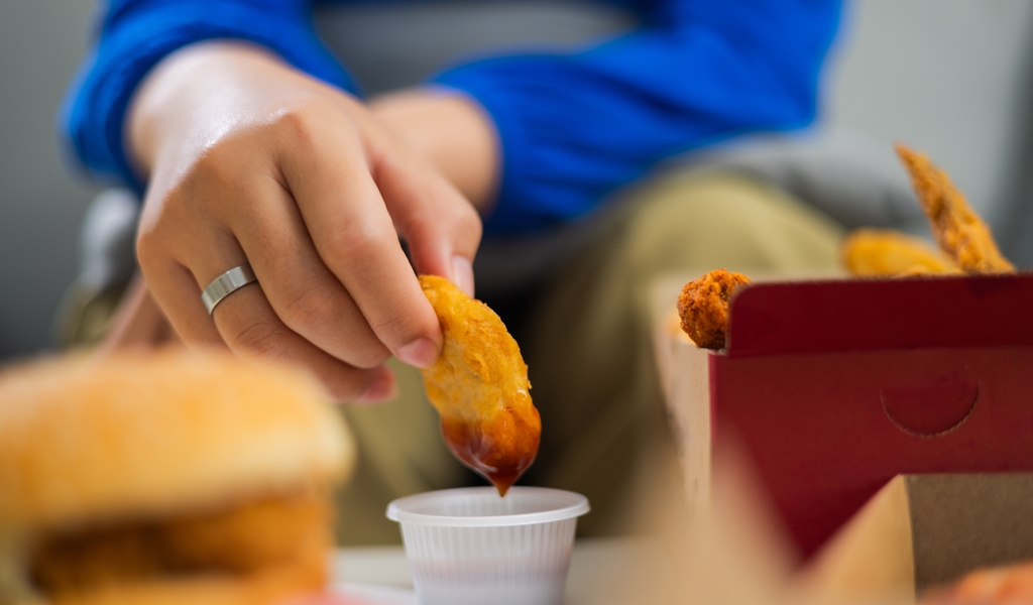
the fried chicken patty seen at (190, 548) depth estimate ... 34.8 cm
